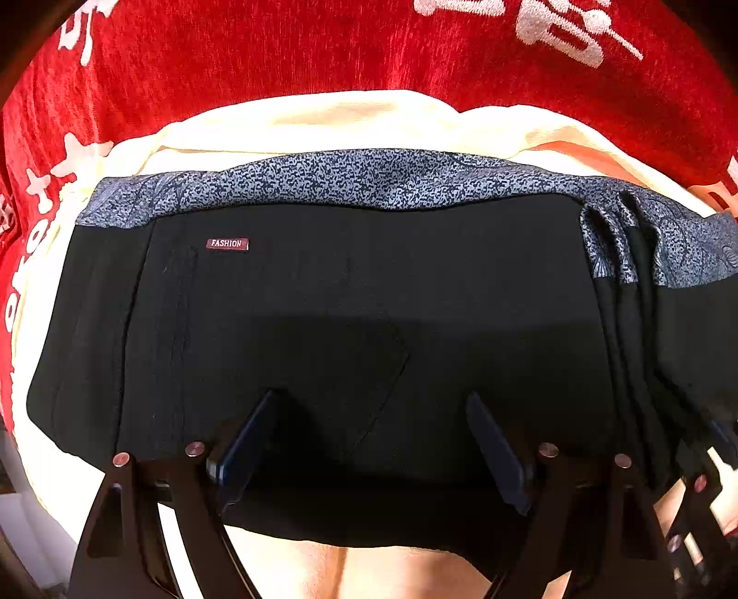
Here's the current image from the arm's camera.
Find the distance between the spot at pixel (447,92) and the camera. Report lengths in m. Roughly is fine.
0.16 m
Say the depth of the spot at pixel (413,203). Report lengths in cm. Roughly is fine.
15 cm
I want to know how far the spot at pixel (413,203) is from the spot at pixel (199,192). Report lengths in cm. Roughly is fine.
14 cm
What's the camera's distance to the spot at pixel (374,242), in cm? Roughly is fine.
14 cm
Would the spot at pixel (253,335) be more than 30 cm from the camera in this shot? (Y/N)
N
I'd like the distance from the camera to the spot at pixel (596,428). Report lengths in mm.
108 mm
